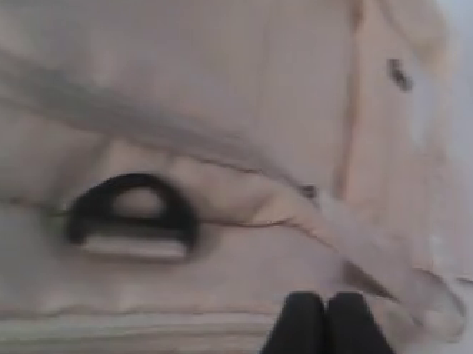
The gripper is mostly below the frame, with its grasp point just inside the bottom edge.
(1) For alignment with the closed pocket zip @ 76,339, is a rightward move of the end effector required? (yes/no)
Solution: No
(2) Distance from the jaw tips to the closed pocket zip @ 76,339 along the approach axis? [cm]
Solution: 11.3
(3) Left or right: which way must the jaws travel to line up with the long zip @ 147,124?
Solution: left
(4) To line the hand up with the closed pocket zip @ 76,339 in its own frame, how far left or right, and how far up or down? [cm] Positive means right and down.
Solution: [-8.7, 7.8]
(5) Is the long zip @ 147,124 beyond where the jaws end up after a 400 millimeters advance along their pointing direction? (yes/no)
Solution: No
